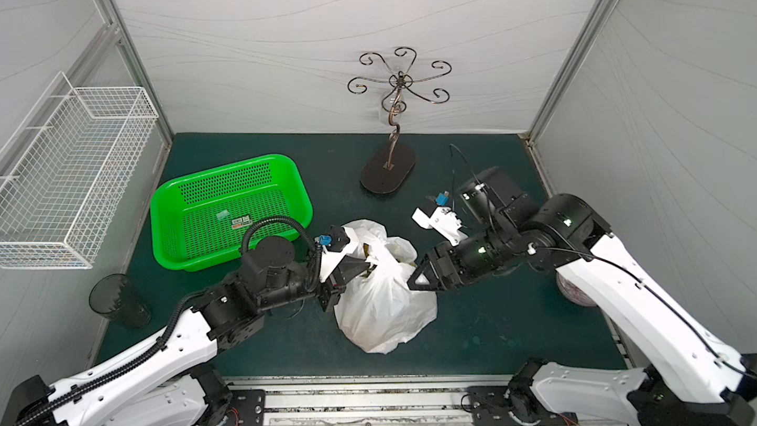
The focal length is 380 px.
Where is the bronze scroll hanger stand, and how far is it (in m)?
(389, 167), 1.131 m
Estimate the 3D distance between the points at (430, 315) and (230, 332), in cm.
44.8
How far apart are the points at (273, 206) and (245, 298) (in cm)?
50.6
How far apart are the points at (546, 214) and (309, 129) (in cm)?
88.3
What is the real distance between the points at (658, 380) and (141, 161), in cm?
87.8
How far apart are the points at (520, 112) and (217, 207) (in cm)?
96.6
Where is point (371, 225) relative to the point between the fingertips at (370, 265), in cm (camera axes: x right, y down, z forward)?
0.7, -6.5, 5.4
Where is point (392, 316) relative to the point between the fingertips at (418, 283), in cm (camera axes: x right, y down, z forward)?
-3.8, 7.0, 4.1
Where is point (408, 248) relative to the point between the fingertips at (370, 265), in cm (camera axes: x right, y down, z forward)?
7.7, -2.0, 5.1
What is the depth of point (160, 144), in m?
1.236
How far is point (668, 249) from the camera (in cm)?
77.4
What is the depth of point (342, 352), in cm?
82.3
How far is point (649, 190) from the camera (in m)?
0.814
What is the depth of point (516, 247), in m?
0.485
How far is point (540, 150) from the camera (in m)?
1.265
